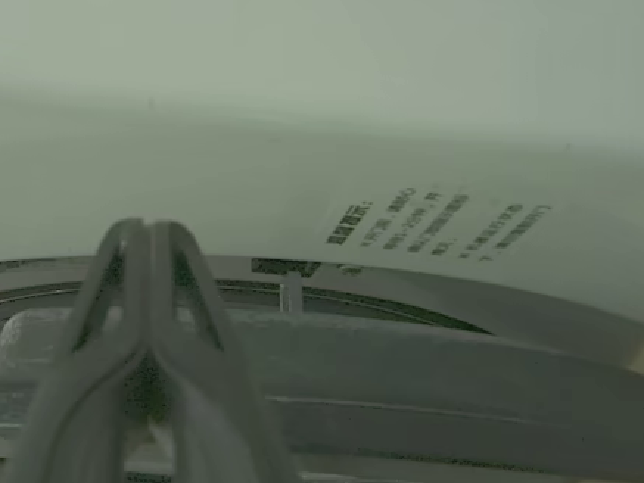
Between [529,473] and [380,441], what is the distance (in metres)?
0.04

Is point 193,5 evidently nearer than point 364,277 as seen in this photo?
Yes

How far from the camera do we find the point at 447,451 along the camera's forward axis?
0.19m

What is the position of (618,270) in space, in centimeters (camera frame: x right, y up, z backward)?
(6.9, -0.6, -20.2)

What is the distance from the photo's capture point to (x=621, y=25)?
0.18m

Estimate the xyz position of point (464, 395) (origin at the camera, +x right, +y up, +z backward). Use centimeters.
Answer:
(3.3, -3.7, -19.9)

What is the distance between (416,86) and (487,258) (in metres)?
0.06

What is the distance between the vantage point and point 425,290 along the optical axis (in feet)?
0.69

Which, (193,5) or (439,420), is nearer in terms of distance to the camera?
(193,5)

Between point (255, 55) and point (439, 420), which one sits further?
point (439, 420)

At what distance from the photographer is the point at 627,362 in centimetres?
25.7

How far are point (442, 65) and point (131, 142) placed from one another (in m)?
0.07

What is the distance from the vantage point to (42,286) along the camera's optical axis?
187 millimetres

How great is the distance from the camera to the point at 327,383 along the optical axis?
0.19 meters

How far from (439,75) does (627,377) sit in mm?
120

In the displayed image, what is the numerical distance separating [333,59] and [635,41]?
7.0 cm

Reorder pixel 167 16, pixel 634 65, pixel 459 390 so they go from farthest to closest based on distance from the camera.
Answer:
pixel 459 390 → pixel 634 65 → pixel 167 16

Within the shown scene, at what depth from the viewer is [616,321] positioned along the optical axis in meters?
0.23

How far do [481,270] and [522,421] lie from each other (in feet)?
0.12

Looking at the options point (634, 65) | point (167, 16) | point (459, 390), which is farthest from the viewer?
point (459, 390)

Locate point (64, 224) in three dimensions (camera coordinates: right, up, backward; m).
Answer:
(-0.062, 0.004, -0.169)

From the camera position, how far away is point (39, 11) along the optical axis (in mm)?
132

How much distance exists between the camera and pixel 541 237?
0.19 m
